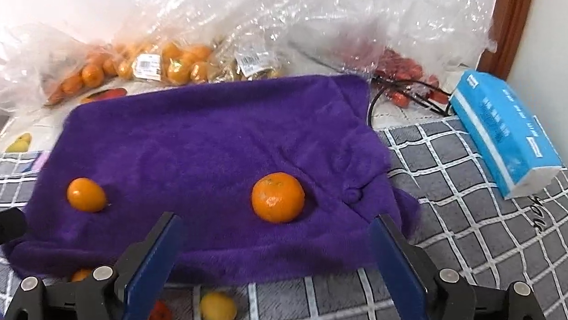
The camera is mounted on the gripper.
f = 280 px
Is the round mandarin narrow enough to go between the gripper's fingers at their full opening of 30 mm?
no
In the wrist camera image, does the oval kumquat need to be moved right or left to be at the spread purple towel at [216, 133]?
right
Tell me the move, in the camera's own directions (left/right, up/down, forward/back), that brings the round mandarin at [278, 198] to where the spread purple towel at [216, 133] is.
66 mm left, then 52 mm up, then 91 mm forward
